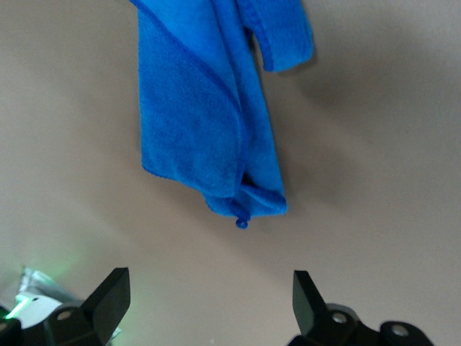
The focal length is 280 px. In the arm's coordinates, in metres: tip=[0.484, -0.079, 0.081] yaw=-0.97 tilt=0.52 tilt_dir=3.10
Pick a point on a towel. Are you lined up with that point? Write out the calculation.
Towel: pixel (207, 140)
Spot straight below the gripper: (247, 203)
Gap right in the image ~ -0.030 m
Gap up in the image ~ 0.054 m
Image right, in the arm's axes = (cos(yaw), sin(yaw)) = (cos(-0.97), sin(-0.97)) = (0.565, -0.825)
Image up, in the arm's axes = (-sin(yaw), cos(yaw)) = (0.825, 0.565)
Move = gap right * image right + gap up * image up = -0.030 * (0.565, -0.825) + 0.054 * (0.825, 0.565) = (0.028, 0.055) m
Goal = tip + move = (0.484, -0.079) + (0.028, 0.055) = (0.512, -0.024) m
Distance to move = sqrt(0.028**2 + 0.055**2) = 0.062 m
Lined up (within 0.02 m)? 0.062 >= 0.02, so no
